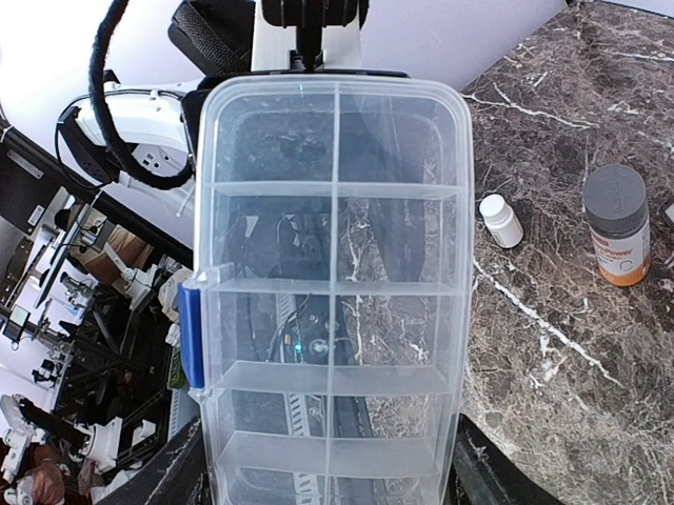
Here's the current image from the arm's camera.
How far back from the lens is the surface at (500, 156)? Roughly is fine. 0.44 meters
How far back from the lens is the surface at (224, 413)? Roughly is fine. 0.08 meters
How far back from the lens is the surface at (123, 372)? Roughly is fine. 2.85 meters
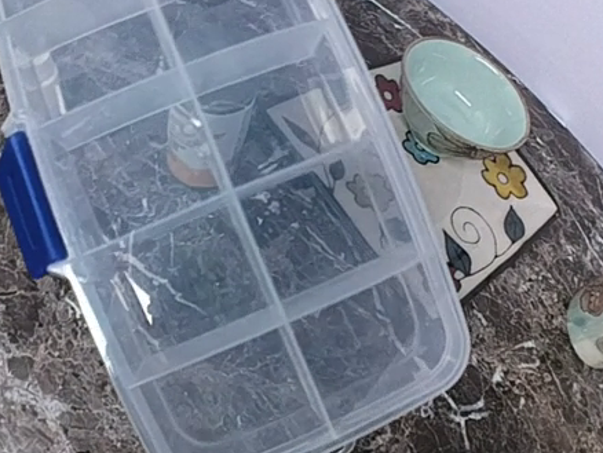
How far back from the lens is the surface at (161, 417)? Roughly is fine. 0.08 meters
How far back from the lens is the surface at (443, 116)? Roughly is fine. 0.39 meters
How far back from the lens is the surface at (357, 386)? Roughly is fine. 0.09 meters
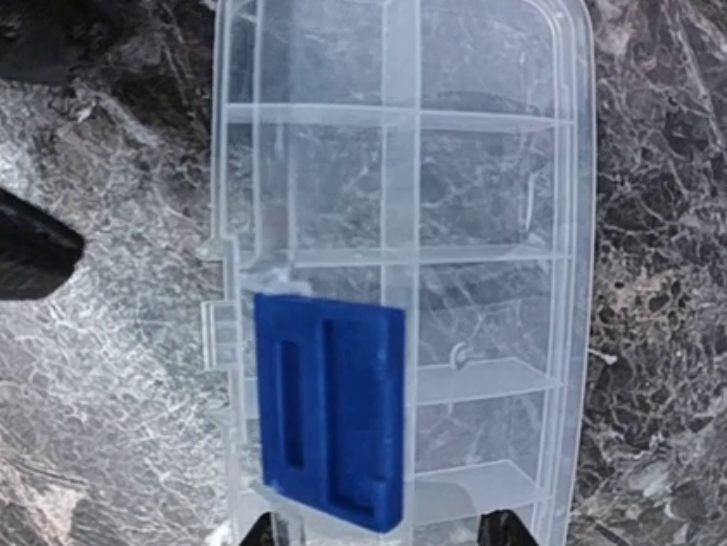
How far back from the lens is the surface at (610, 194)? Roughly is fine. 0.12 meters
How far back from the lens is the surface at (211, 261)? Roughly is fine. 0.12 meters
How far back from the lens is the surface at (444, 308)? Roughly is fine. 0.12 meters
